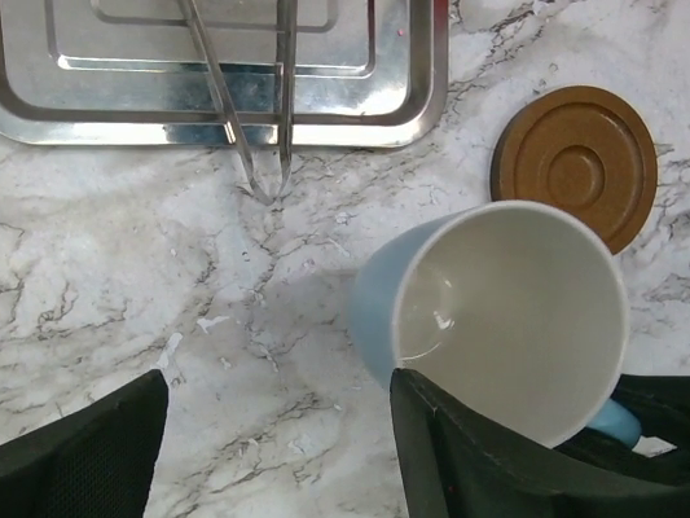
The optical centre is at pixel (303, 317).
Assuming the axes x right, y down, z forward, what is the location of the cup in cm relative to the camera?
(8.3, -0.8, 21.7)

